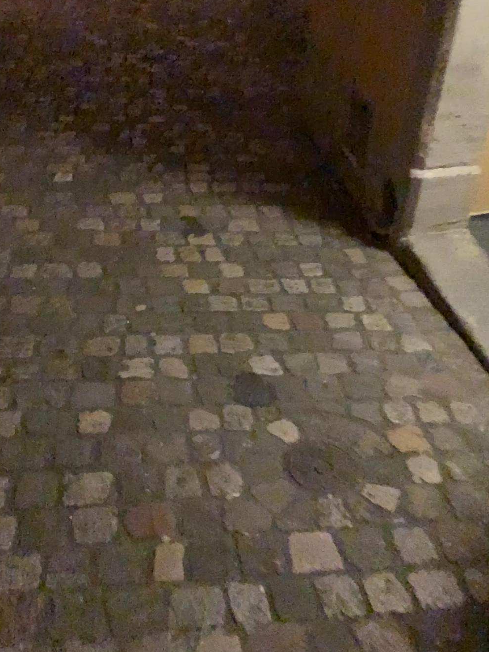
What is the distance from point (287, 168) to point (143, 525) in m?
1.97

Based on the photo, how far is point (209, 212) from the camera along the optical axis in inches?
111

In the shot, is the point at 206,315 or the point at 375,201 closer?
the point at 206,315

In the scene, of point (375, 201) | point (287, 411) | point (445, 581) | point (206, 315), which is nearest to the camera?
point (445, 581)

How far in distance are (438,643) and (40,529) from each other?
0.78m

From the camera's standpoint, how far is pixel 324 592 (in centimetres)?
151

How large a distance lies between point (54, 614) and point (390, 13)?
1986 mm

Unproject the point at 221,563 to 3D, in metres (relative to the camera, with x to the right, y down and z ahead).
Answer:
(-0.05, 0.46, 1.55)

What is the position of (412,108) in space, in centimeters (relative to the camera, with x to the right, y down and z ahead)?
(53, -68, 243)

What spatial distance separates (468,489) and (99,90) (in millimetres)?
2954

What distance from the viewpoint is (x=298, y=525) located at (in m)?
1.64

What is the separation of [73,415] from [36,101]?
2382 mm

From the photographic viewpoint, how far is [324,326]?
7.40 ft

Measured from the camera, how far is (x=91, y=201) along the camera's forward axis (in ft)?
9.36

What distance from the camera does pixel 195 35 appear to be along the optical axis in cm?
481

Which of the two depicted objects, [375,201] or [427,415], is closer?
[427,415]

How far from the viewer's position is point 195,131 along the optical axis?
3471mm

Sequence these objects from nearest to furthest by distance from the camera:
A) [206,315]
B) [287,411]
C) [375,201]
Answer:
[287,411], [206,315], [375,201]

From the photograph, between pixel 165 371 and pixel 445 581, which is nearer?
pixel 445 581

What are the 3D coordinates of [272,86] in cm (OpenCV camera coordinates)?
(15, -128, 414)

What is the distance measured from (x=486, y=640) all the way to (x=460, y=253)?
1.35 m

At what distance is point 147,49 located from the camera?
4.51m

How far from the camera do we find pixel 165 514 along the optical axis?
5.39 feet
